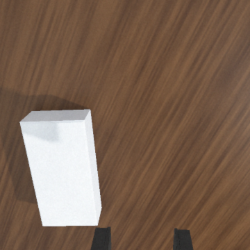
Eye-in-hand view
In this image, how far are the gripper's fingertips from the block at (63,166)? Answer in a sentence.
The block at (63,166) sits 8.7 cm from the gripper's fingertips.
